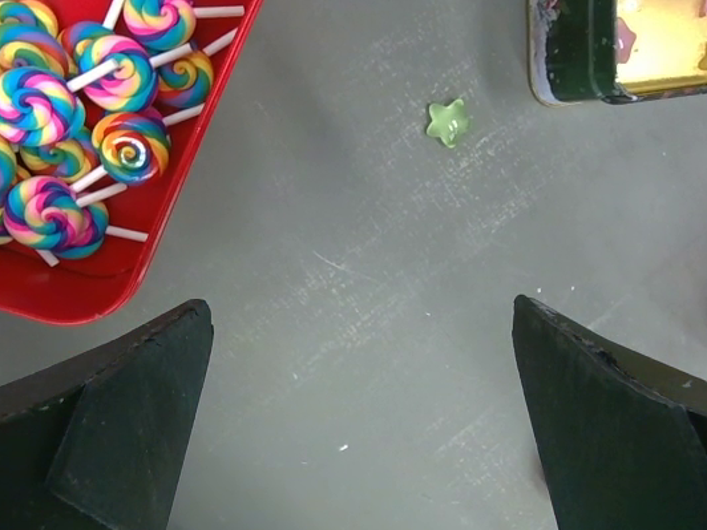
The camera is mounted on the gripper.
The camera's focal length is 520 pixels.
<question>If I'm looking through this camera, how far away is the spot at pixel (522, 209)?</question>
<answer>From where the picture was taken, the spot at pixel (522, 209) is about 26.0 cm away.</answer>
<question>For the log: distance between the spot at pixel (278, 300) and the spot at pixel (522, 209)?</question>
<answer>Measured point to point, the spot at pixel (278, 300) and the spot at pixel (522, 209) are 13.0 cm apart.</answer>
<question>Along the camera's optical axis, how much farther is the spot at pixel (387, 472) than the spot at pixel (173, 124)?</question>
<answer>Along the optical axis, the spot at pixel (387, 472) is offset behind the spot at pixel (173, 124) by 8.1 cm.</answer>
<question>Guess how far the spot at pixel (278, 300) is from the lens.</question>
<answer>The spot at pixel (278, 300) appears at a camera distance of 23.8 cm.</answer>
<question>Which is the closer of the two, the spot at pixel (619, 496) or the spot at pixel (9, 178)?</question>
<answer>Of the spot at pixel (619, 496) and the spot at pixel (9, 178), nearest the camera position is the spot at pixel (619, 496).</answer>
